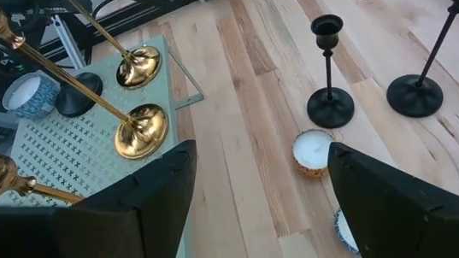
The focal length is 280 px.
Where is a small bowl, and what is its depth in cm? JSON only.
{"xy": [32, 91], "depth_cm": 35.4}
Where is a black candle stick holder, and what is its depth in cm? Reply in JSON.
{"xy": [331, 104], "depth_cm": 40.7}
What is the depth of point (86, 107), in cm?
35.6
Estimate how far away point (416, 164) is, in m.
0.346
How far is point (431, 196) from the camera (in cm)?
6.4
